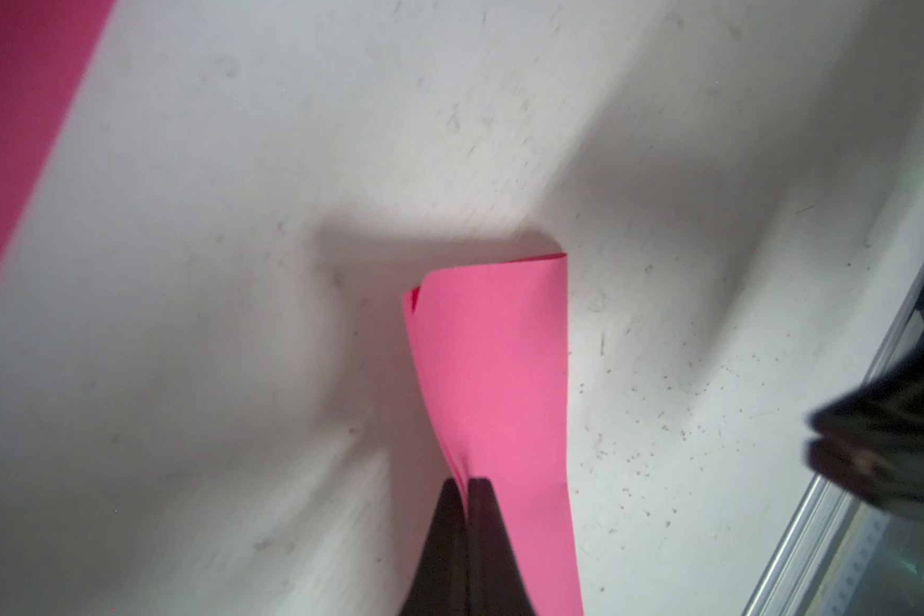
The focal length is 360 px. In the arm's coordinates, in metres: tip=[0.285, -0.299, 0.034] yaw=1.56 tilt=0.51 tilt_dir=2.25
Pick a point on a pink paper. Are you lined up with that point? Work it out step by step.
Pink paper: pixel (51, 51)
Going straight down, the gripper lands at: (447, 452)
Gap right in the picture ≈ -0.077 m
Gap up in the picture ≈ 0.096 m
Picture right, in the arm's axes = (cos(yaw), sin(yaw)) = (cos(1.56), sin(1.56)) = (0.011, 1.000)
Picture up, in the arm's axes = (-sin(yaw), cos(yaw)) = (-1.000, 0.011)
Move = gap right × picture right + gap up × picture up = -0.077 × (0.011, 1.000) + 0.096 × (-1.000, 0.011) = (-0.097, -0.076) m
Goal = tip + move = (0.285, -0.299) + (-0.097, -0.076) = (0.188, -0.375) m
Distance to move = √((-0.097)² + (-0.076)²) = 0.123 m
Lined up (within 0.02 m)? 0.123 ≥ 0.02, so no
